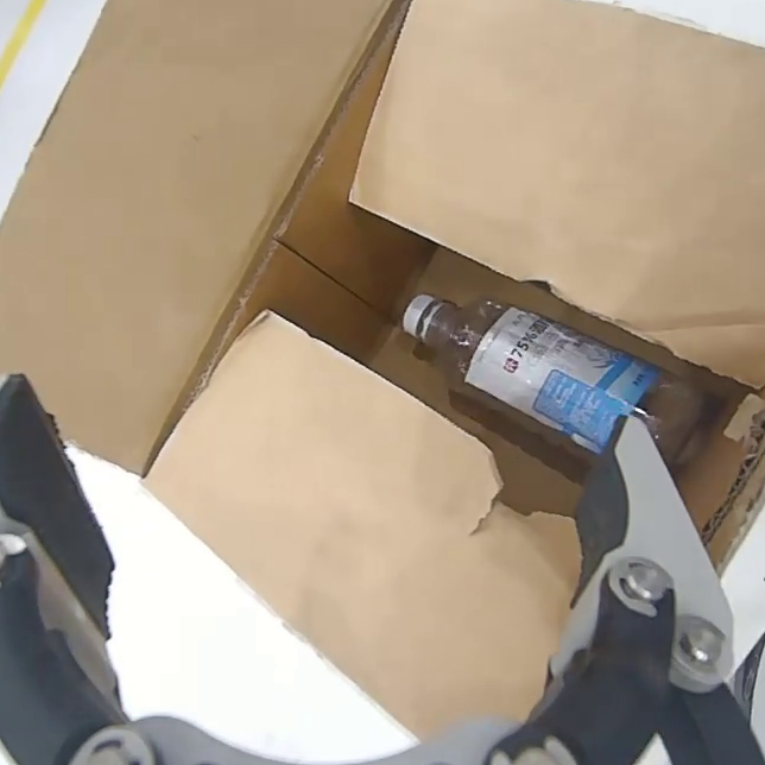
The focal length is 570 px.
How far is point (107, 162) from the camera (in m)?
0.287
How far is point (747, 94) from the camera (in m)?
0.208
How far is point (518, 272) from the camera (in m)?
0.272
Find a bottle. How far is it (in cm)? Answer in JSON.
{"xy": [532, 364], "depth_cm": 32.1}
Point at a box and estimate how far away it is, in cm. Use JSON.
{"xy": [269, 81], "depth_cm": 28.3}
